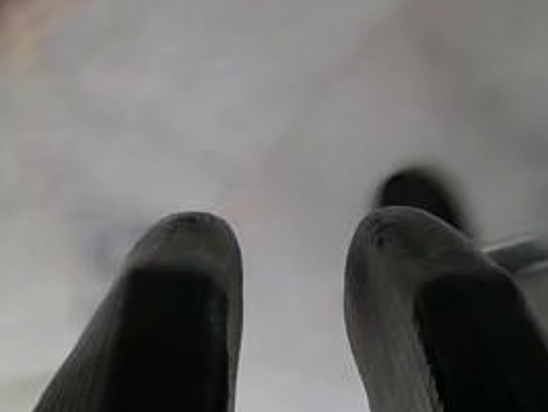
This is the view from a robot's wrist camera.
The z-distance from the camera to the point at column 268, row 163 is 0.682 metres.
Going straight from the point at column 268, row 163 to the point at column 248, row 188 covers 0.026 metres.
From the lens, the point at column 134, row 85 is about 0.692 metres away.
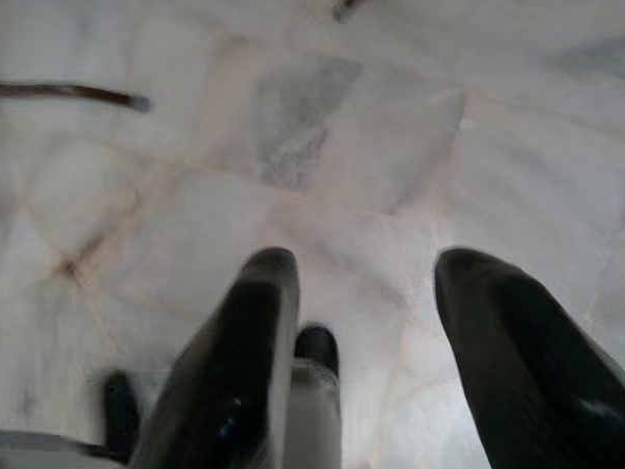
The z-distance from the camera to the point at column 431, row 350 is 0.624 metres.
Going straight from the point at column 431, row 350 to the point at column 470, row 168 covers 0.297 metres.
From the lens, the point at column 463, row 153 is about 0.678 metres away.
